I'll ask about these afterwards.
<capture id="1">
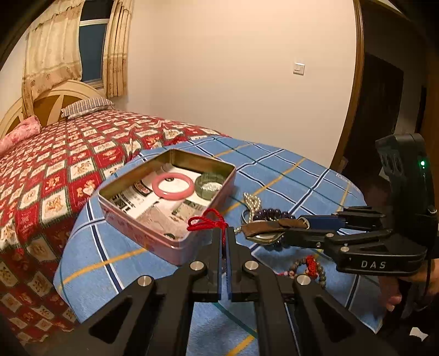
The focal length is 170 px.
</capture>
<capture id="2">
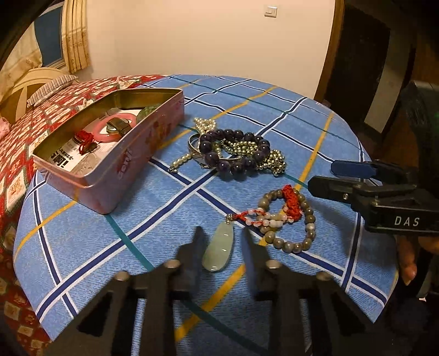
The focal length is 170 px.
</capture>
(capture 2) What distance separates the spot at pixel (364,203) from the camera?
3.2 inches.
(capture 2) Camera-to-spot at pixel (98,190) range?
4.2 inches.
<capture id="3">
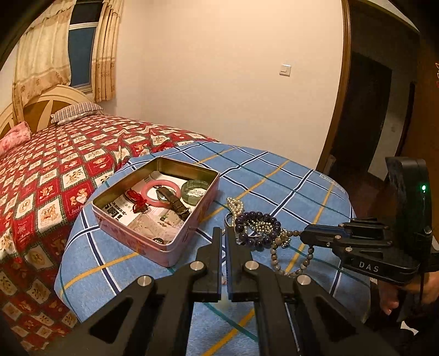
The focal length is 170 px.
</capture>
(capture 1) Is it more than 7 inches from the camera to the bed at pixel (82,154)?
Yes.
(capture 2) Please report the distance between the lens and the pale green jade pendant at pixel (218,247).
4.5 inches.
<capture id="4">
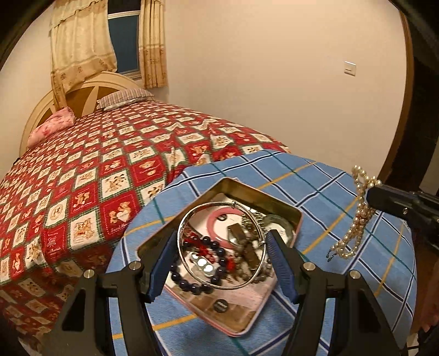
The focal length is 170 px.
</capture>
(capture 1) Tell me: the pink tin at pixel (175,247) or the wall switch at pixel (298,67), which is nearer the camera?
The pink tin.
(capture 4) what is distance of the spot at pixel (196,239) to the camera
9.0 inches.
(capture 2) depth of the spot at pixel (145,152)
6.4 inches.
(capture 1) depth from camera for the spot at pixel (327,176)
15.4 inches.
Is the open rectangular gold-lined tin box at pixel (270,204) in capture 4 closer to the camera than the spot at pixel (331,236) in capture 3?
No.
